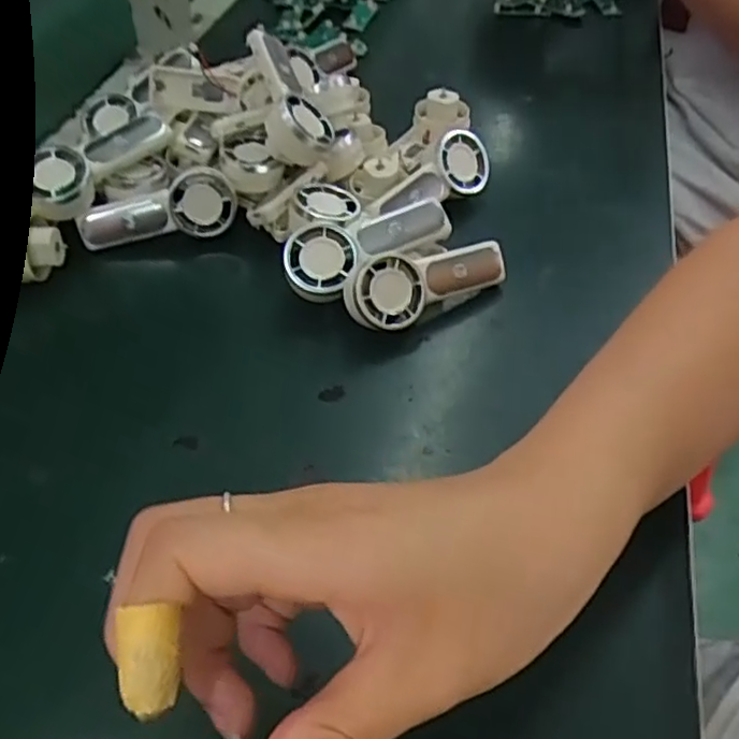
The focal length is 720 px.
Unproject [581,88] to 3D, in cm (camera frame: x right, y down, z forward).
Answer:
(17.8, -23.6, 60.5)

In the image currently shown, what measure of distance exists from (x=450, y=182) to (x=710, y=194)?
1.293ft

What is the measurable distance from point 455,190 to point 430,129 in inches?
3.02

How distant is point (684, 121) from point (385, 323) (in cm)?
51.2

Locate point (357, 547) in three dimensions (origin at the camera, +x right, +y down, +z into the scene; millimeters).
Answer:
(-3, 42, 172)

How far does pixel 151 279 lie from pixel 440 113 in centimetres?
23.5

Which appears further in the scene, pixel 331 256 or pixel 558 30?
pixel 558 30

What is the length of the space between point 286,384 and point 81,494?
108 mm

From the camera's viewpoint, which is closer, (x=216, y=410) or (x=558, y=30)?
(x=216, y=410)

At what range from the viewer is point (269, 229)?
0.424 meters

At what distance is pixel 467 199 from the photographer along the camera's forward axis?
1.472ft

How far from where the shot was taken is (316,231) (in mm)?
383

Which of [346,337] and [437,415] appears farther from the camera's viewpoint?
[346,337]

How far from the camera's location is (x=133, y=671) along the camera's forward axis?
0.539 feet

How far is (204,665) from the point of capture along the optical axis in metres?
0.196

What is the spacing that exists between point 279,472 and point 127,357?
115 millimetres

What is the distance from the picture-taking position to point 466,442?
34.0cm

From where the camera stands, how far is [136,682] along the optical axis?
164 mm

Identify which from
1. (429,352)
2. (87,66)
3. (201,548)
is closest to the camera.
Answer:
(201,548)

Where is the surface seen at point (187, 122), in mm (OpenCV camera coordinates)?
(-121, -164, 481)

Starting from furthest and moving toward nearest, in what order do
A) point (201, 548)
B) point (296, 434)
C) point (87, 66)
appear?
point (87, 66)
point (296, 434)
point (201, 548)

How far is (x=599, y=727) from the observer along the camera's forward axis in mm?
241

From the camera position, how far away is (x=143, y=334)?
39.5cm
